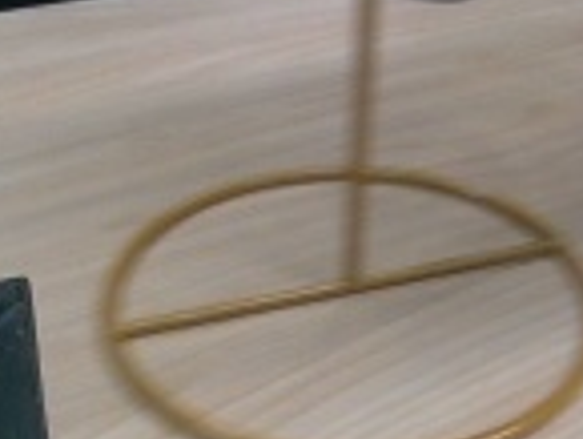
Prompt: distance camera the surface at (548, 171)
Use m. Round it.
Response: 0.36 metres

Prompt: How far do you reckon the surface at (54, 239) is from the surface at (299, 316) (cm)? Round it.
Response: 10 centimetres

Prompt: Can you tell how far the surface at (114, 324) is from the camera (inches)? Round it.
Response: 11 inches

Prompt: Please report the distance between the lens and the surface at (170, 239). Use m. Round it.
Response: 0.32 metres

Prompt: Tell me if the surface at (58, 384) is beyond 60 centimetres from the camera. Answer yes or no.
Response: No

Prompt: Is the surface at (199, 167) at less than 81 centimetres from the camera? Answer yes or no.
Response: Yes

